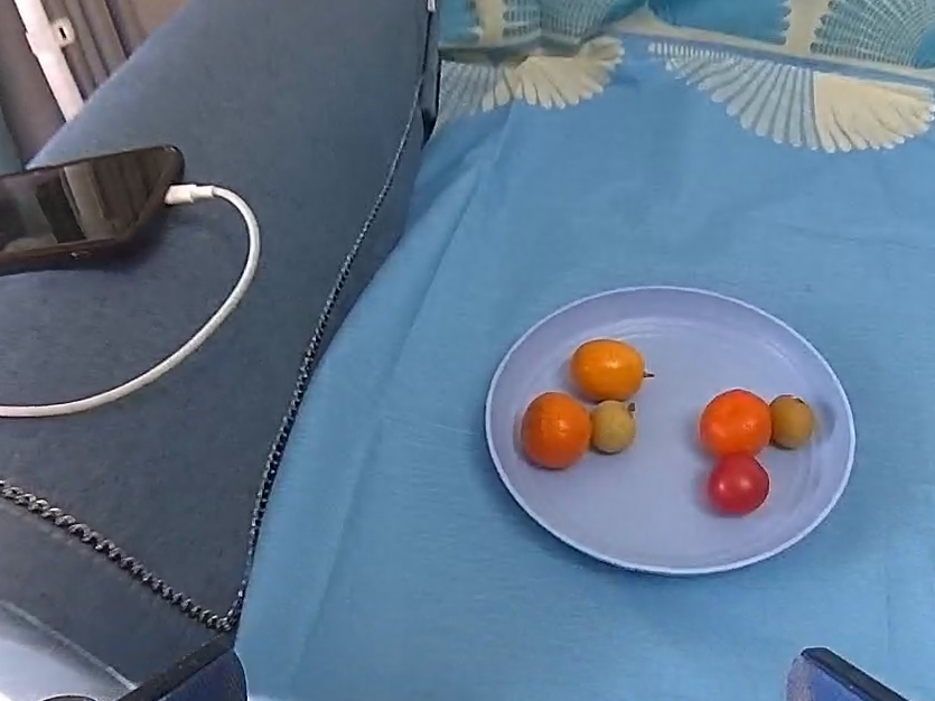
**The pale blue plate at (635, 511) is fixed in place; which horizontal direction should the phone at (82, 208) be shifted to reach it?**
right

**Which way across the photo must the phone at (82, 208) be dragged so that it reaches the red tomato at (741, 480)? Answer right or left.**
right

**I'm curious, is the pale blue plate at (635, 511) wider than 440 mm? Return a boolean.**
false

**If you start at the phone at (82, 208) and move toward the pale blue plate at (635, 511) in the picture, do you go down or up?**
down

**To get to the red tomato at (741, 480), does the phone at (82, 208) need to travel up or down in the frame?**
down

